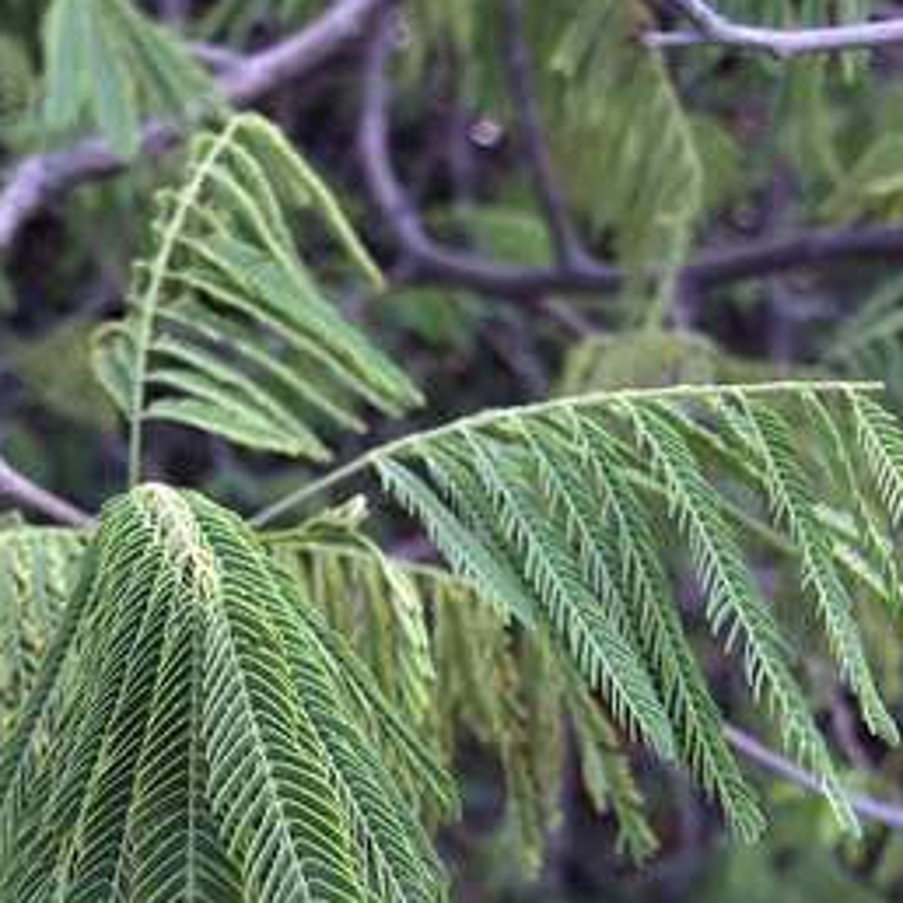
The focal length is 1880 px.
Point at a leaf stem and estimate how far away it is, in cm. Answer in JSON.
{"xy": [526, 411], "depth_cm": 30.1}
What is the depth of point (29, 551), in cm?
33.6
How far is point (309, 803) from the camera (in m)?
0.24
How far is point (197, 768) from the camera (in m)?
0.25
